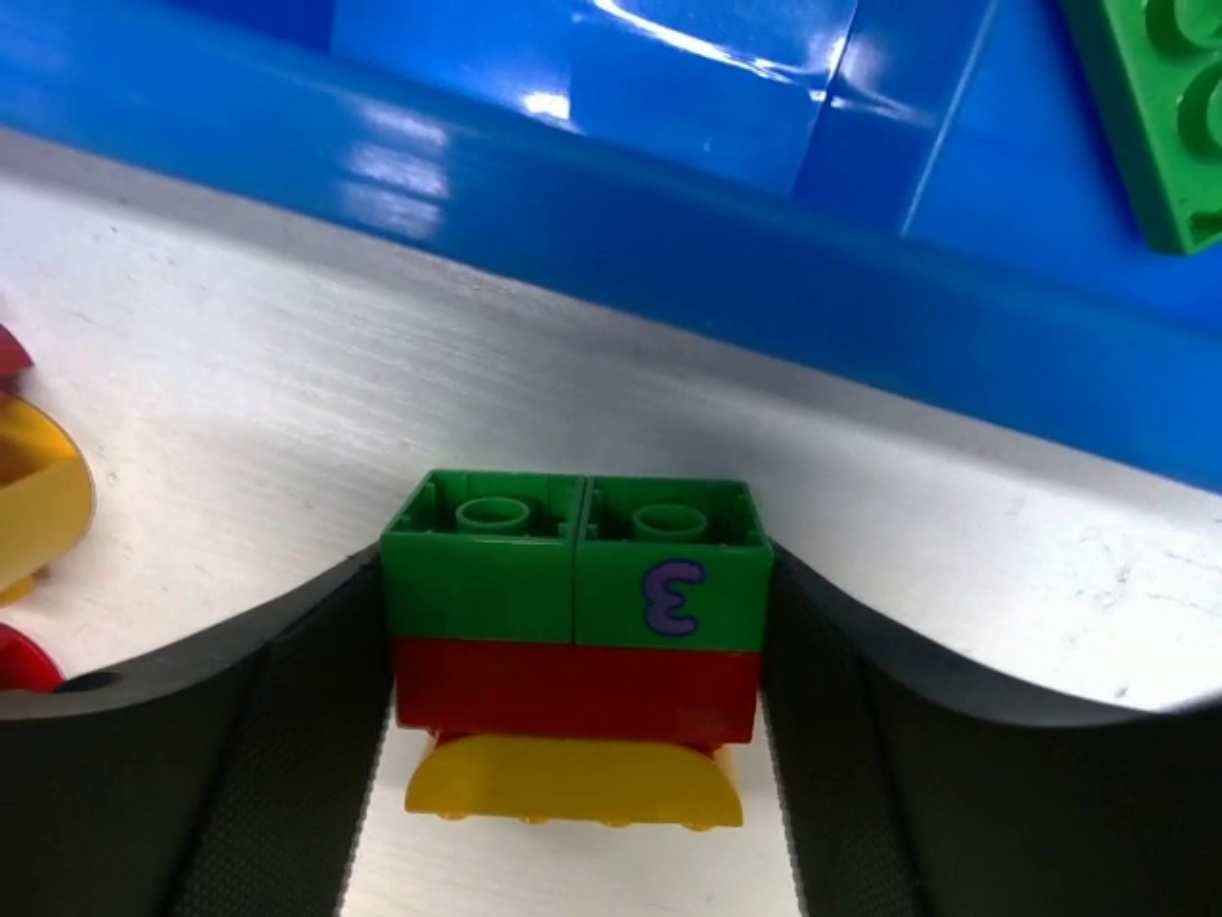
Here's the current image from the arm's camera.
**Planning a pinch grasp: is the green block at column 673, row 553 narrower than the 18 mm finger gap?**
no

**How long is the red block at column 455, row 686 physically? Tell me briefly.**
I'd guess 61 mm.

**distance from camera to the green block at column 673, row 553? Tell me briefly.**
Roughly 120 mm from the viewpoint.

